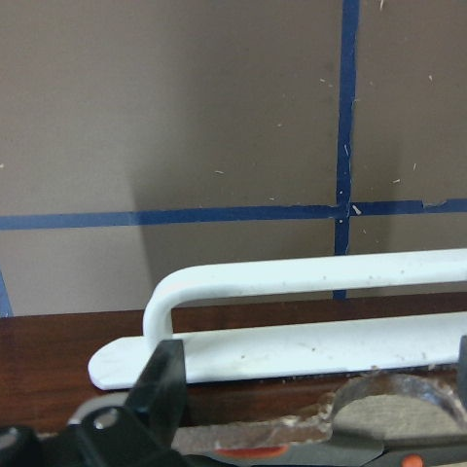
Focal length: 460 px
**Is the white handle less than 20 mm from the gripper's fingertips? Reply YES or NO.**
NO

